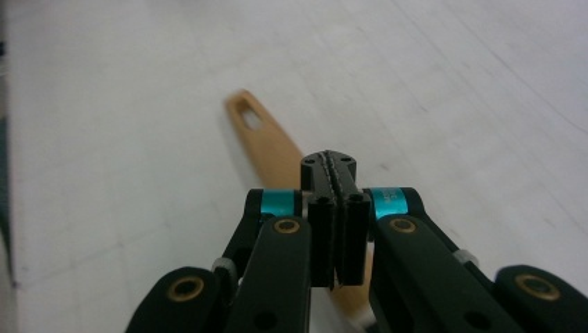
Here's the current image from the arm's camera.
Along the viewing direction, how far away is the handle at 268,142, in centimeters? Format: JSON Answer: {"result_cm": 15.6}
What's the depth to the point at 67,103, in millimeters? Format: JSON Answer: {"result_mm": 183}
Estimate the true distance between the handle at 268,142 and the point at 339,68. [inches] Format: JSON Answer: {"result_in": 2.5}
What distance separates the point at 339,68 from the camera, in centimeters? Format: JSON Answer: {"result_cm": 17.5}
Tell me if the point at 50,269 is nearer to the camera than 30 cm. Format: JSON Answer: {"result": true}
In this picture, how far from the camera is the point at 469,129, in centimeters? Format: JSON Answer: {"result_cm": 15.2}
